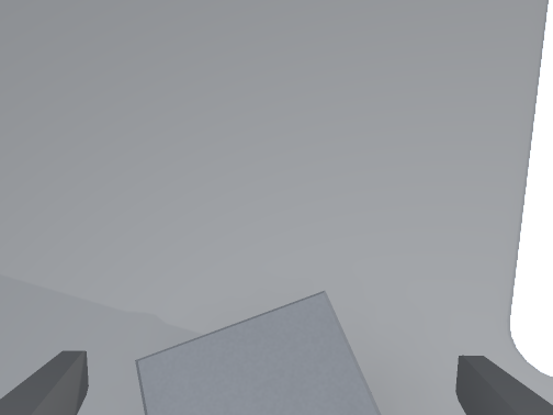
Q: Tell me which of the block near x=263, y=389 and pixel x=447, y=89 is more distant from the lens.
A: pixel x=447, y=89
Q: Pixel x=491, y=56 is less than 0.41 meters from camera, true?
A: yes
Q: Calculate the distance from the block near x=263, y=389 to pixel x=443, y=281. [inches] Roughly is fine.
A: 3 inches
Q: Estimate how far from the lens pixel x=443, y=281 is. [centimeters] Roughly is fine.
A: 17 centimeters
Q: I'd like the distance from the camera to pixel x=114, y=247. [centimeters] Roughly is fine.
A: 19 centimeters
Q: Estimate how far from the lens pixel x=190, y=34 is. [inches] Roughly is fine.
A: 10 inches
